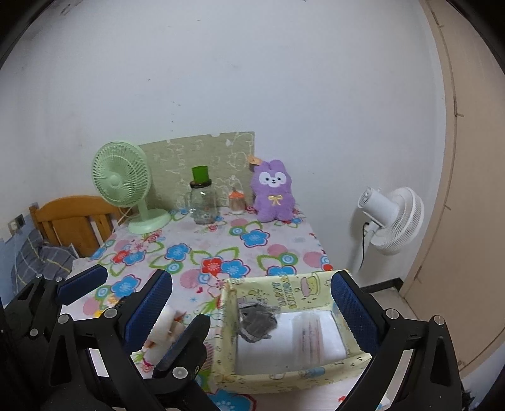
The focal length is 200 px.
- What is the camera-relative position of the purple plush rabbit, in cm, with the axes x right, y down, z forward?
= (6.4, -10.6, 61.6)
